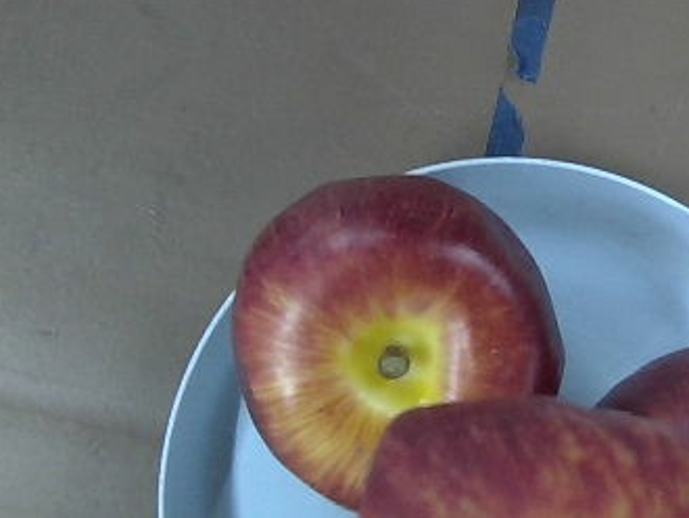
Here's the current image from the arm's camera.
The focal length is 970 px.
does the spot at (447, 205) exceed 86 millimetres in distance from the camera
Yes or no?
yes

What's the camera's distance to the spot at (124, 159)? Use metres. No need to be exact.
0.29 metres

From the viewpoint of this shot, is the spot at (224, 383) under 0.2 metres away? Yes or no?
no

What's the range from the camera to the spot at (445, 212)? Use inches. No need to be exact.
8 inches

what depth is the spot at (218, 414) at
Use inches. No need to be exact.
11 inches

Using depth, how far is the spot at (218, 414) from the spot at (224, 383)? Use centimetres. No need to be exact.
1 centimetre

